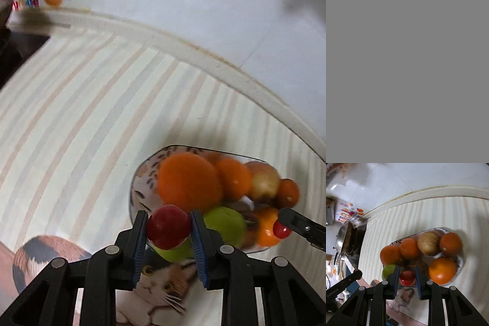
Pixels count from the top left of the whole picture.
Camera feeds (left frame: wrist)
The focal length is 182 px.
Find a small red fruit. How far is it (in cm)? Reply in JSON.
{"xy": [168, 226], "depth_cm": 11.0}
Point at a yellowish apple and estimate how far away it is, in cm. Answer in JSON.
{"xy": [264, 180], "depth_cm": 23.8}
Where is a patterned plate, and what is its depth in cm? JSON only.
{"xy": [140, 185], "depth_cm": 23.6}
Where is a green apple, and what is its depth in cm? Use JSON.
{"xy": [225, 224], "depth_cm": 16.9}
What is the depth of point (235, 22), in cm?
22.9
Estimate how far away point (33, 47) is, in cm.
27.1
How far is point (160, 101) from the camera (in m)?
0.305
